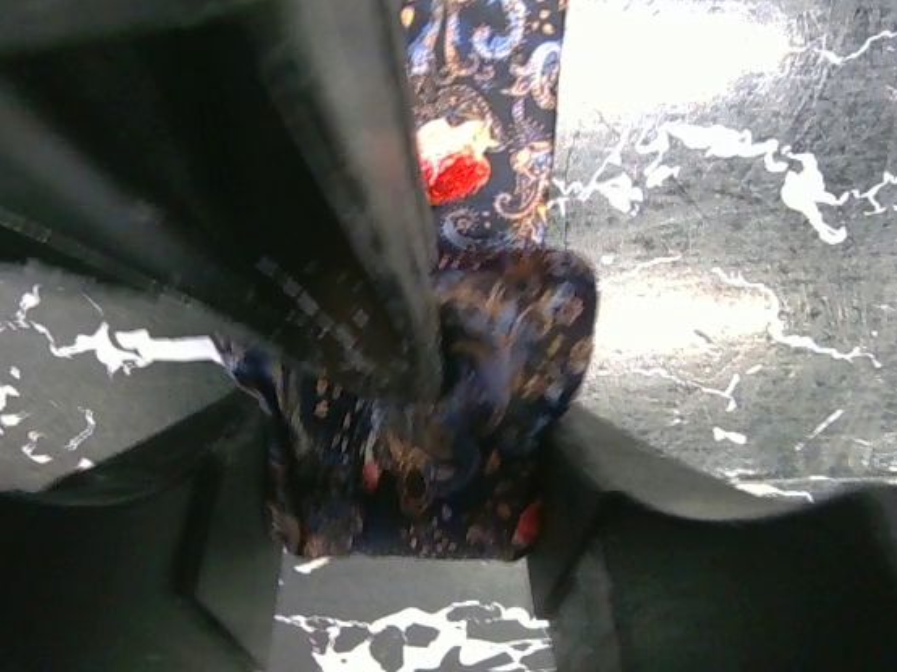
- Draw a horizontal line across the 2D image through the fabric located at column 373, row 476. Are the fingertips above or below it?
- above
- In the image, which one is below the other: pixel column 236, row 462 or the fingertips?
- pixel column 236, row 462
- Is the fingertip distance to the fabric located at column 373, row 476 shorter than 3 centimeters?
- no
